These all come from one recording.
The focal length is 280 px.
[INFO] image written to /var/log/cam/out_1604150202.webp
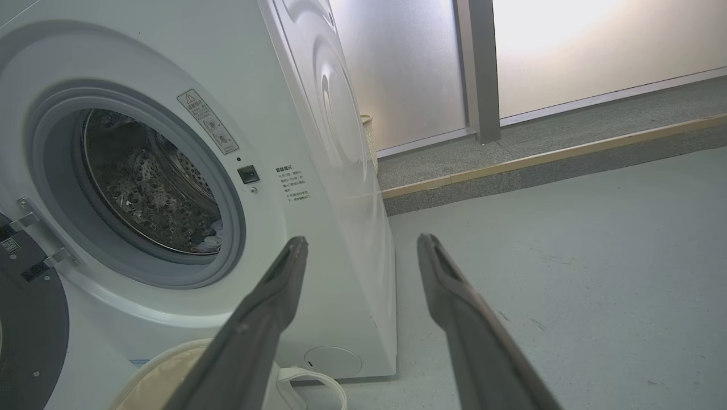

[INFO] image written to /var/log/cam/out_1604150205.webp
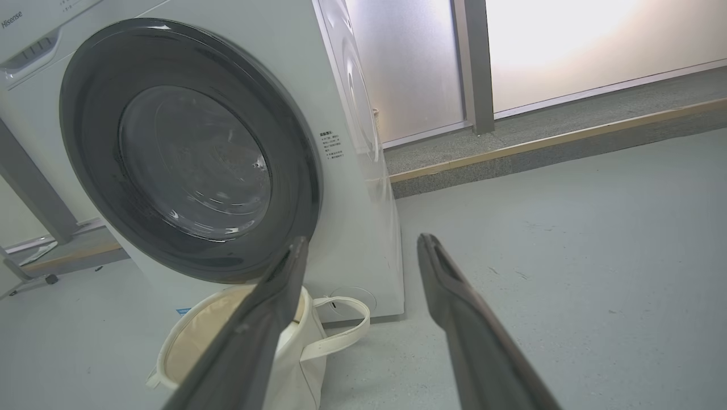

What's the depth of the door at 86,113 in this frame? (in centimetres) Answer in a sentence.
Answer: From the lens, the door at 86,113 is about 47.0 centimeters away.
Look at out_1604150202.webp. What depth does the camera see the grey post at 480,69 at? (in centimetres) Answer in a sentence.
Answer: Measured from the camera, the grey post at 480,69 is 104.1 centimeters away.
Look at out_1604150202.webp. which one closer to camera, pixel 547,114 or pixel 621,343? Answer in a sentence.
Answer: In the depth comparison of pixel 547,114 and pixel 621,343, the closer one is pixel 621,343.
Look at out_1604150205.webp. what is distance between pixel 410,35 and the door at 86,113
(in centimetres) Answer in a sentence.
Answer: From pixel 410,35 to the door at 86,113 it is 116.7 centimeters.
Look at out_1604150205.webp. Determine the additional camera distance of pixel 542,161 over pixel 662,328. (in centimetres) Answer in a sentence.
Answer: From the viewpoint, pixel 542,161 is farther than pixel 662,328 by approximately 62.9 centimeters.
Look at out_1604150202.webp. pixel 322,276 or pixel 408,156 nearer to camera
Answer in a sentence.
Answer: For pixel 322,276 versus pixel 408,156, closer to the camera is pixel 322,276.
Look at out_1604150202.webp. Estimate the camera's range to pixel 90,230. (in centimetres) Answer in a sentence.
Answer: The z-distance from the camera to pixel 90,230 is 46.2 centimeters.
